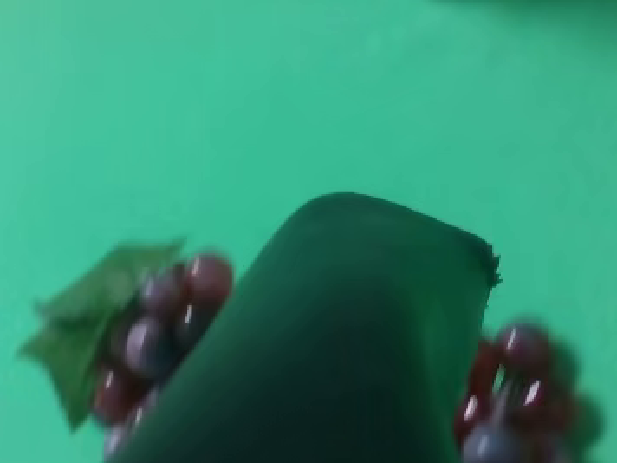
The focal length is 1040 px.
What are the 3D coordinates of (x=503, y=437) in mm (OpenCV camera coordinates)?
(53, 57, 291)

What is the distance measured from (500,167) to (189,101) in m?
0.17

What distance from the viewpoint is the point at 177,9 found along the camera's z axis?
1.735 feet

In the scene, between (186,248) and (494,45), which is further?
(186,248)

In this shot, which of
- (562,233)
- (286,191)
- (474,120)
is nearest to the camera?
(562,233)

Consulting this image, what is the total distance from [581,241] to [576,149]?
0.03 metres

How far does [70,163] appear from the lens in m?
0.52

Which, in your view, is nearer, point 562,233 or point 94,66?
point 562,233

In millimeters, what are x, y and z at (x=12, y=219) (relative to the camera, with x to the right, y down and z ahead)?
(-153, -7, 532)

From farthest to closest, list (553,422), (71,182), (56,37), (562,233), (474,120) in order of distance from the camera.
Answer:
(56,37) → (71,182) → (474,120) → (562,233) → (553,422)

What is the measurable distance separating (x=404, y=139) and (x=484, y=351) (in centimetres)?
11.3

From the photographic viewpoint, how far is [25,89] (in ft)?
1.90

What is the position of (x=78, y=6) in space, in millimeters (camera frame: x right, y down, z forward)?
(-129, -126, 584)

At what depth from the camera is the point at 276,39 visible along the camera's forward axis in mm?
476

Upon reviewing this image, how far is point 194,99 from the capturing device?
491mm

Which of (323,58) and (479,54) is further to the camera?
(323,58)

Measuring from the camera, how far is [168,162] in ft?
1.58

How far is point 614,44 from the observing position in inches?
14.71

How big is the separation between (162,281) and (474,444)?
5.12 inches

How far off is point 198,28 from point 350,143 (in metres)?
0.13

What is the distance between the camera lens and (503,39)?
0.40m

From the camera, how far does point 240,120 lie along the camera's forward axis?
0.47 m

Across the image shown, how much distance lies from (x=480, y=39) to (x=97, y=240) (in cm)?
19.7
